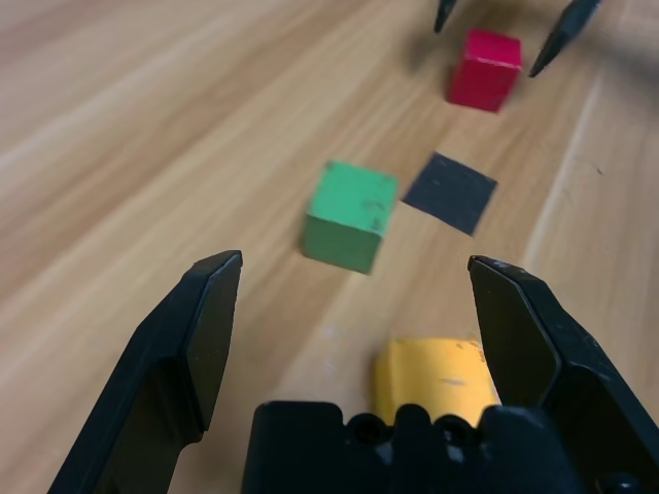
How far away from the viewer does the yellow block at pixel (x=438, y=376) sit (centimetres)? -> 15.8 centimetres, roughly.
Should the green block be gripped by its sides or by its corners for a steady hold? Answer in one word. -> Sides
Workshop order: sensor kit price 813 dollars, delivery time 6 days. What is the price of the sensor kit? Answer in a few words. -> 813 dollars
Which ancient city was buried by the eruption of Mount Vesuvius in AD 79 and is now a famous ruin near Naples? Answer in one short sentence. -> The city was Pompeii.
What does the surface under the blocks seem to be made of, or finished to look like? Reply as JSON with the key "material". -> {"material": "wood"}
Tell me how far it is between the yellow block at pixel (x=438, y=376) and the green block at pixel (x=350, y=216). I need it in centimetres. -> Looks like 8.2 centimetres.
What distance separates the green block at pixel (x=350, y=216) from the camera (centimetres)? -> Roughly 19.7 centimetres.
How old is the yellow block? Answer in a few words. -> Can't tell from the photo.
